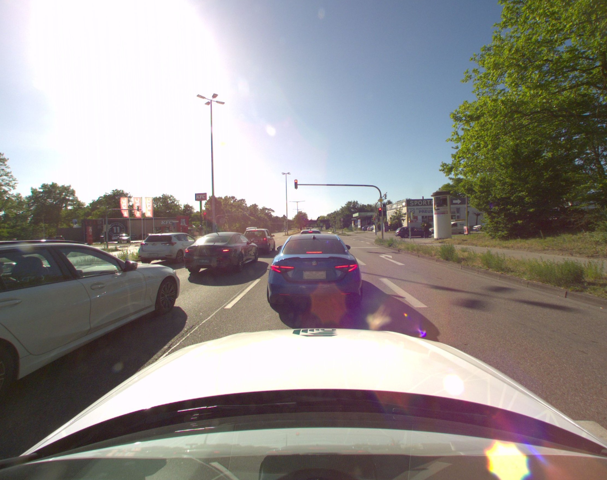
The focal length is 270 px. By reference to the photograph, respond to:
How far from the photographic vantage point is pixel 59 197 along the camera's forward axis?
78653 millimetres

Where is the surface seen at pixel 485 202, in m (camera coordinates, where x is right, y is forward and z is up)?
(10.90, 15.49, 2.20)

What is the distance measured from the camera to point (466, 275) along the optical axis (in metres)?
8.38

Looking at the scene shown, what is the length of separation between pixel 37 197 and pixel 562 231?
106423 millimetres

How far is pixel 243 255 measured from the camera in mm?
10197

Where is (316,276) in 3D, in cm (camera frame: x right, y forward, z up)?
(24, 476, -63)

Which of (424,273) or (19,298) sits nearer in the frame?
(19,298)

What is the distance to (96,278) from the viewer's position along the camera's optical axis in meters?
3.53

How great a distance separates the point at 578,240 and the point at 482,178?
5.99 metres

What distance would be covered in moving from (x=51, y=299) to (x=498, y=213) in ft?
61.5

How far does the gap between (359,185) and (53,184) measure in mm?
95617

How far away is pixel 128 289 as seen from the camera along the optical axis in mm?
4014

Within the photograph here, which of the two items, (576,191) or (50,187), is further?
(50,187)

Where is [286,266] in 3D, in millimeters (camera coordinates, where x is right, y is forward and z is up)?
(-300, 4773, -465)

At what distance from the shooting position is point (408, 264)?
11139mm

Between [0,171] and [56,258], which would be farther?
[0,171]

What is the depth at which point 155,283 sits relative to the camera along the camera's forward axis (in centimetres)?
471

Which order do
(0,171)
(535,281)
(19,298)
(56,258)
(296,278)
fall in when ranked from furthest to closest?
1. (0,171)
2. (535,281)
3. (296,278)
4. (56,258)
5. (19,298)

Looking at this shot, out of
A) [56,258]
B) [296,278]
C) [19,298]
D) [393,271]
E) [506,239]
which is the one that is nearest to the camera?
[19,298]

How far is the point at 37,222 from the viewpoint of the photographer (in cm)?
7286

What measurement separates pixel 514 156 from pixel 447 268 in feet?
27.5

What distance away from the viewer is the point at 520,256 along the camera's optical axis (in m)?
10.2

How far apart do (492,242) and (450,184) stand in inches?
2891
